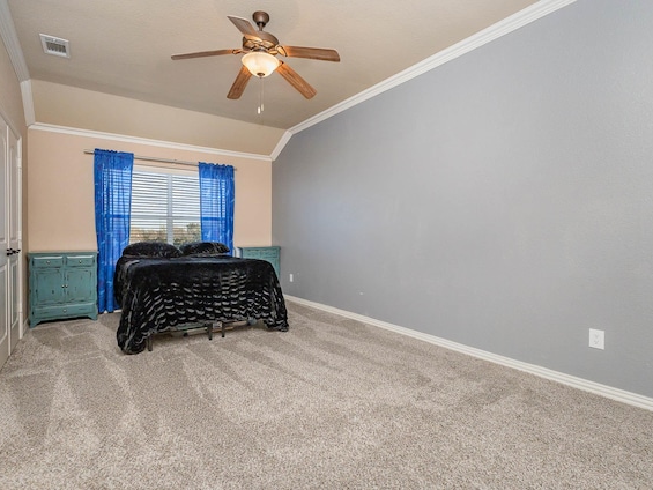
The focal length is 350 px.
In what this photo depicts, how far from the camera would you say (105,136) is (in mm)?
4749

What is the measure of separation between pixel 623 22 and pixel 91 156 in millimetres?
5622

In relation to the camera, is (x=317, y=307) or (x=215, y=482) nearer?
(x=215, y=482)

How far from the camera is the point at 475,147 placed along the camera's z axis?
305cm

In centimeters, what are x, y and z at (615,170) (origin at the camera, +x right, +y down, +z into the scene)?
(185, -48, 228)

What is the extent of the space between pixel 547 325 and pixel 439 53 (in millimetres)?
2510

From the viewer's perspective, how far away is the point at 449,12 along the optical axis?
266 centimetres

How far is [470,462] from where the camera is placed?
63.4 inches

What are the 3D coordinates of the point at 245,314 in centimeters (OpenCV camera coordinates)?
(-85, 73, 363)

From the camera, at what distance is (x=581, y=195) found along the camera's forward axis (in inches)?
95.4

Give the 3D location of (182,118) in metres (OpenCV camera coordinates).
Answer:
(-2.01, -1.76, 4.80)

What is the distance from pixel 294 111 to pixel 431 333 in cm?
332

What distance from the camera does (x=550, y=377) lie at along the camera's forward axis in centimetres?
256

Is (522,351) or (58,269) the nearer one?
(522,351)

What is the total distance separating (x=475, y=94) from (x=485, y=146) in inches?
18.8

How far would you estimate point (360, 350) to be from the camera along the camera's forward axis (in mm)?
3162

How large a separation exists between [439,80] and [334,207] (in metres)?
1.97

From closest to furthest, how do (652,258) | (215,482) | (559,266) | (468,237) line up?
(215,482) < (652,258) < (559,266) < (468,237)

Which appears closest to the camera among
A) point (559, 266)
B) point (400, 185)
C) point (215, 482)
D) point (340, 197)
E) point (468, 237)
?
point (215, 482)

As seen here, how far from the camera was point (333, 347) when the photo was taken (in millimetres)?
3252

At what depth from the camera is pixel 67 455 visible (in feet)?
5.23

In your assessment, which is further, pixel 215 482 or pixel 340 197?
pixel 340 197

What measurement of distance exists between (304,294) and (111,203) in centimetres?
298
